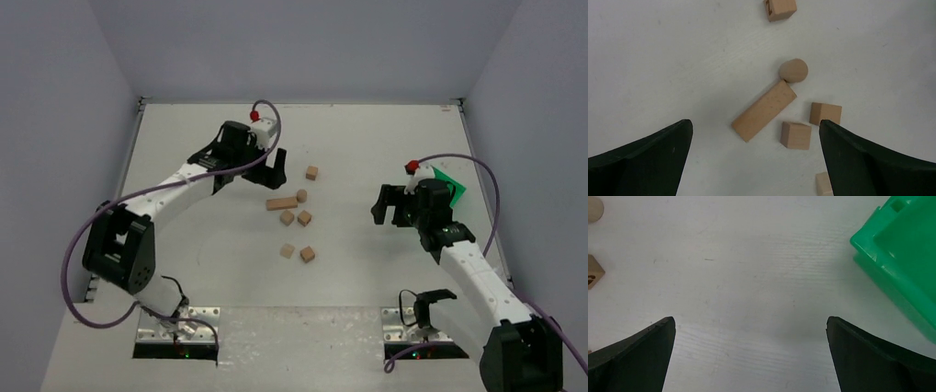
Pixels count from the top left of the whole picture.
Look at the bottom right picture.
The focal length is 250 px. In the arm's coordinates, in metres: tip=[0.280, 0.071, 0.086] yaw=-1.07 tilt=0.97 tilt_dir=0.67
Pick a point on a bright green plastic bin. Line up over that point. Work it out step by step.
Bright green plastic bin: at (911, 250)
Spot straight below the gripper: (777, 312)
Offset right in the image ≈ 0.119 m
Offset up in the image ≈ 0.055 m
Image right, in the arm's axes = (cos(yaw), sin(yaw)) = (cos(-1.07), sin(-1.07)) = (0.480, -0.877)
Image up, in the arm's axes = (-sin(yaw), cos(yaw)) = (0.877, 0.480)
Move = offset right × image right + offset up × image up = 0.119 × (0.480, -0.877) + 0.055 × (0.877, 0.480) = (0.105, -0.078) m
Goal = tip + move = (0.280, 0.071) + (0.105, -0.078) = (0.385, -0.007) m
Distance to move = √(0.105² + (-0.078)²) = 0.131 m
Already lined up (within 0.02 m)? 0.131 ≥ 0.02, so no
